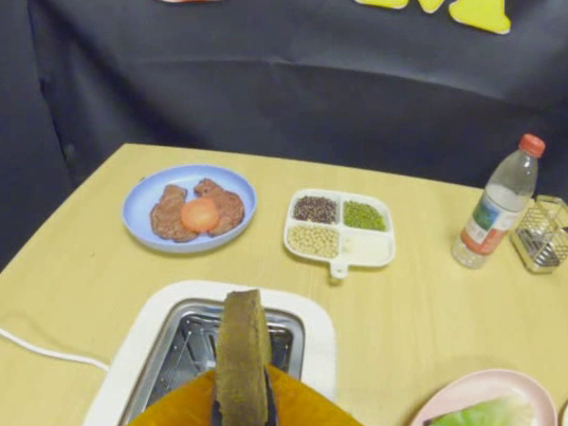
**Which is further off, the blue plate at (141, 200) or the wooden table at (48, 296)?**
the blue plate

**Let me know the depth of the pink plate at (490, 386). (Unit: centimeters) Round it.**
27 centimeters or so.

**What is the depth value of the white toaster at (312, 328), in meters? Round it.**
It's about 0.19 meters away.

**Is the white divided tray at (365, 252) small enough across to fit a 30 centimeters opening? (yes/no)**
Yes.

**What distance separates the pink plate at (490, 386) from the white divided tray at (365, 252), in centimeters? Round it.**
Close to 27 centimeters.

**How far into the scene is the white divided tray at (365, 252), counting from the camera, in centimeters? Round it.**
The white divided tray at (365, 252) sits about 45 centimeters away.

